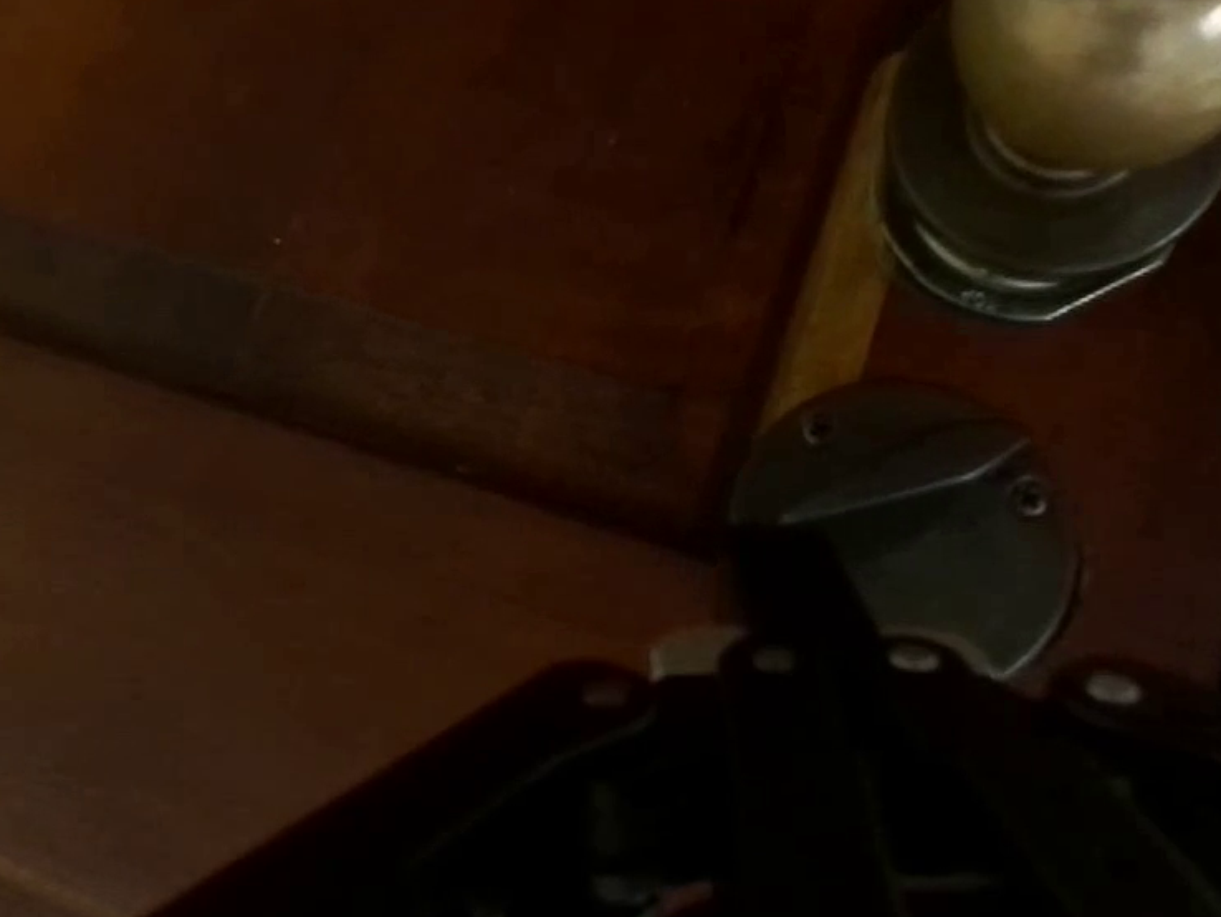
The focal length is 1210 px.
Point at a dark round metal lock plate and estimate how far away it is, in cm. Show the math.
Location: (935, 525)
Opposite edges: (788, 415), (1068, 613)
Size in the image = √((1068 - 788)² + (613 - 415)²) = 343 px
Physical size ≈ 6.0 cm
Distance = focal length × physical size / size in the image = 1210 × 6.0 / 343 = 21.2 cm
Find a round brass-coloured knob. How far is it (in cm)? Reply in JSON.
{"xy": [1102, 37], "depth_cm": 18.5}
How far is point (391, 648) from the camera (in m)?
0.233
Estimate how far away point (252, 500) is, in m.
0.248
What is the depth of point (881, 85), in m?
0.275
